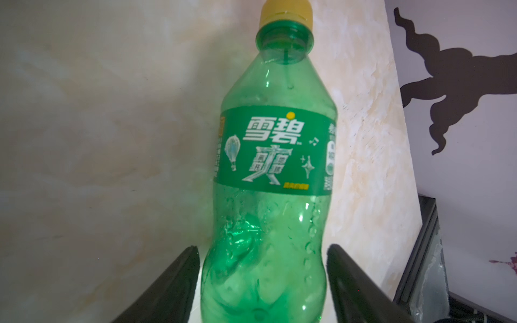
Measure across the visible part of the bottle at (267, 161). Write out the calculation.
True size ≈ 5.3 cm
Opposite edges: (216, 158), (334, 166)
Size in pixels = √((334 − 216)² + (166 − 158)²) = 118 px
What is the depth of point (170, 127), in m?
0.10
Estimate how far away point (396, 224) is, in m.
0.27
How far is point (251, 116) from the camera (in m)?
0.07
